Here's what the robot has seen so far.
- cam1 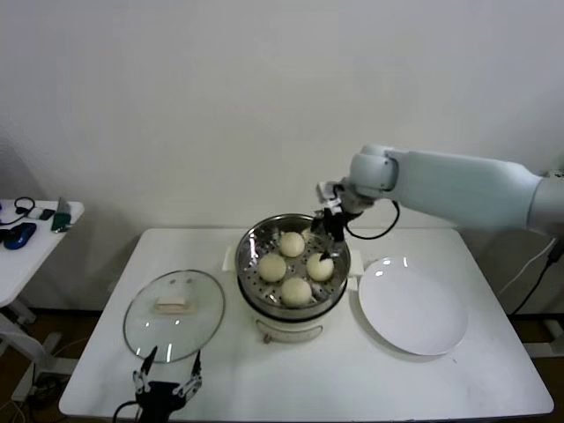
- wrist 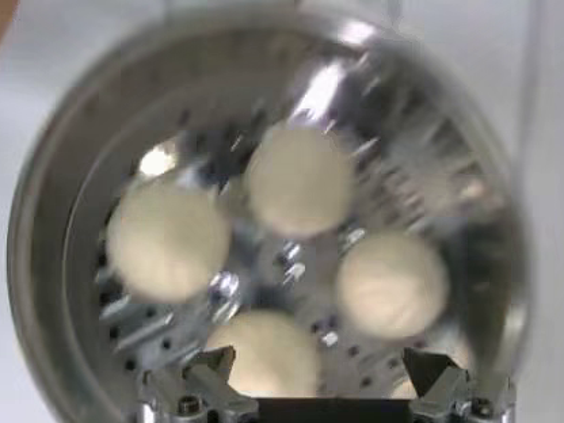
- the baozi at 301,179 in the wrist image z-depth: 294 millimeters
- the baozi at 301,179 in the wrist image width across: 75 millimeters
